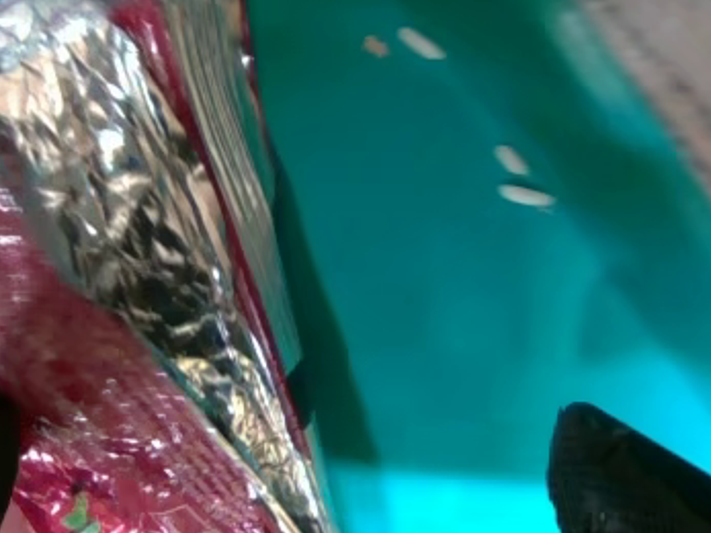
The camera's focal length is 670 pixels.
The horizontal and vertical correction to target the wrapper at (33, 140) is 2.8 cm left and 4.4 cm up.
